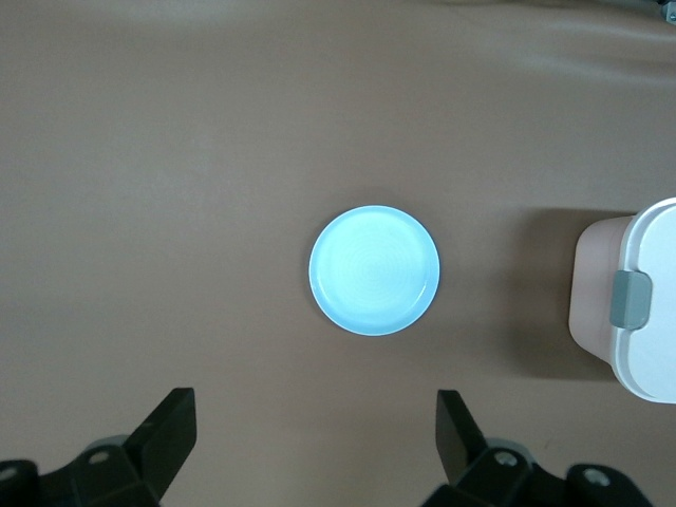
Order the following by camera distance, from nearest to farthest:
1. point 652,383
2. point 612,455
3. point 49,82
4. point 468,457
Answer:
point 468,457
point 652,383
point 49,82
point 612,455

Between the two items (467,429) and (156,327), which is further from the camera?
(156,327)

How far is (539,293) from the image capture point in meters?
0.612

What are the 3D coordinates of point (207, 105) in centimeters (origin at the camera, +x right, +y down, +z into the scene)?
(-18.9, -21.6, 57.6)

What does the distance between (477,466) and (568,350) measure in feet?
2.000

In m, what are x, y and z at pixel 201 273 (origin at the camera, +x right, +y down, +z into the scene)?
(-0.203, 0.022, 0.593)

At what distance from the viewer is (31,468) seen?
0.110m

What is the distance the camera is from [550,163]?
599 mm

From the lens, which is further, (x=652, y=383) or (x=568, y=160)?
(x=568, y=160)

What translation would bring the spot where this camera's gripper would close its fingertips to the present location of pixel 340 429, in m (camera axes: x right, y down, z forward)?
(0.009, 0.197, 0.453)

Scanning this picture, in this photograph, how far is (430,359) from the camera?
61.4 centimetres

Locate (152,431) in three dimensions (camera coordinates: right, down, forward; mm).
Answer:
(-55, 51, 119)

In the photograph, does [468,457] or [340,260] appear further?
[340,260]

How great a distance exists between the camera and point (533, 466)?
0.107 meters

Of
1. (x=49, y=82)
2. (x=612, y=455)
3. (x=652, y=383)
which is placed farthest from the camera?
(x=612, y=455)

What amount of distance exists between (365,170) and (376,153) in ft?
0.094

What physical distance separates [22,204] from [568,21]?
824mm

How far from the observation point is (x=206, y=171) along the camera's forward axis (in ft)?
1.911

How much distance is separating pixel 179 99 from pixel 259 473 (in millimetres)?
562

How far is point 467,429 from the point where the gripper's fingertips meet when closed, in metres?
0.066

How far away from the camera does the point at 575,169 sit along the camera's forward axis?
60.0cm

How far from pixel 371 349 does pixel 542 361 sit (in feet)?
0.863

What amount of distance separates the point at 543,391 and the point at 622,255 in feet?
0.860

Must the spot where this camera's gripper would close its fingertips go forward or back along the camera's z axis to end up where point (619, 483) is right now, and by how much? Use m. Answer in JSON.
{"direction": "back", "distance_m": 0.070}

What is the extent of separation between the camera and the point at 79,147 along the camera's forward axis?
0.574 meters

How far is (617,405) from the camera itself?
2.062ft

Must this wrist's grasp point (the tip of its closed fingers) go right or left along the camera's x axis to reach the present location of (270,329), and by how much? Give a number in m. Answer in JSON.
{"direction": "left", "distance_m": 0.093}
